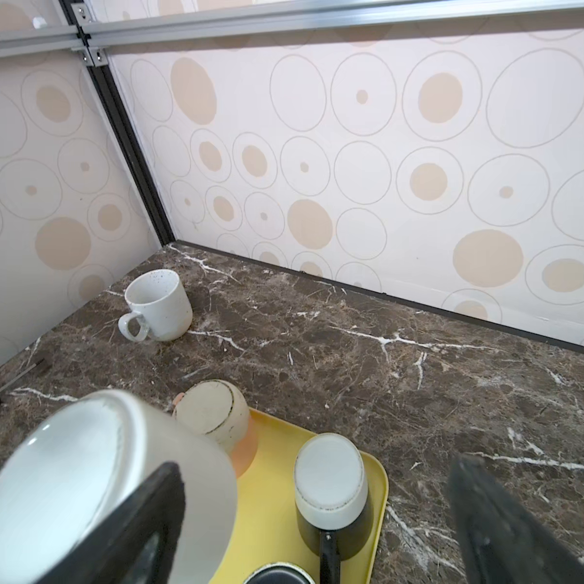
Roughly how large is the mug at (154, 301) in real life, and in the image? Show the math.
Actual size ≈ 11.8 cm
Edges: (154, 270), (155, 340)
Apparent size = √((155 - 154)² + (340 - 270)²) = 70 px
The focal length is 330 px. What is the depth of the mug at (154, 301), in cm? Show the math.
Depth = focal length · actual size / apparent size = 330 · 11.8 / 70 = 55.6 cm
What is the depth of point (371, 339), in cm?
56.3
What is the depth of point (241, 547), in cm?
35.8
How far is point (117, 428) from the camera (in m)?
0.141
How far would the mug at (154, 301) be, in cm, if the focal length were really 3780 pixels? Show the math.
Depth = focal length · actual size / apparent size = 3780 · 11.8 / 70 = 637.2 cm
